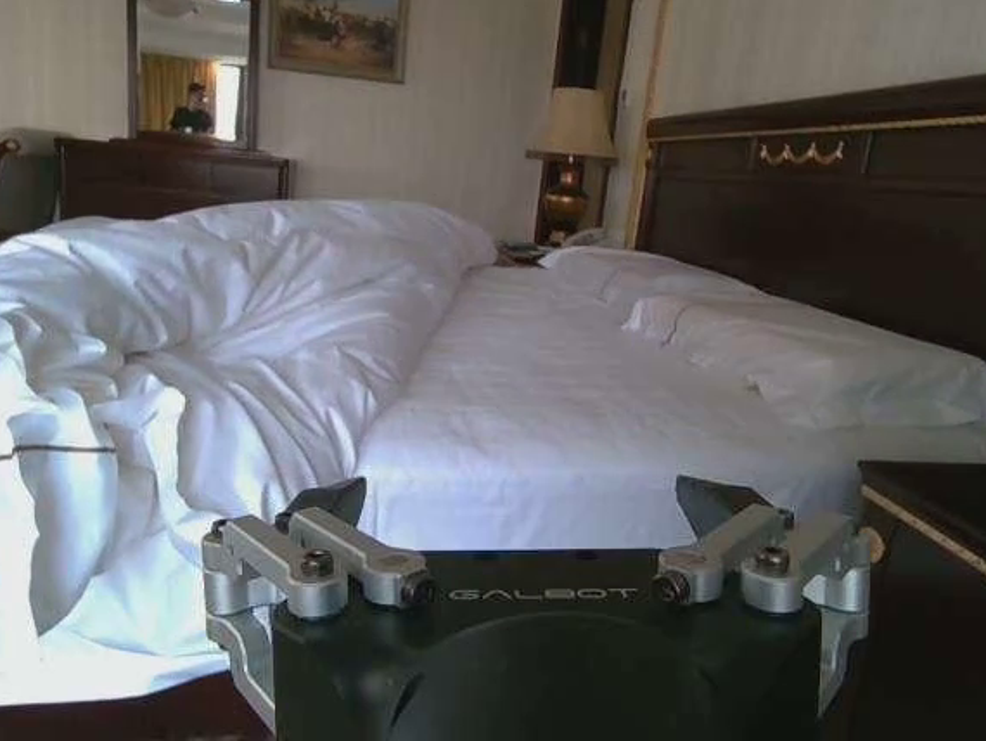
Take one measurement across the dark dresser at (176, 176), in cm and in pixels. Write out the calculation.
True size ~ 114.4 cm
Edge pixels: (60, 179), (290, 175)
Size in pixels = sqrt((290 - 60)**2 + (179 - 175)**2) = 230 px
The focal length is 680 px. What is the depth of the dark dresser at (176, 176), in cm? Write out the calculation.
Depth = focal length * true size / size in pixels = 680 * 114.4 / 230 = 338.2 cm
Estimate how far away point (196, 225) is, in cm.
86.1
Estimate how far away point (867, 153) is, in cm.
158.1
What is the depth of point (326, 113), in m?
4.07
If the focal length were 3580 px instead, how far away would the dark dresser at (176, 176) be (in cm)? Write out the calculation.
Depth = focal length * true size / size in pixels = 3580 * 114.4 / 230 = 1780.7 cm
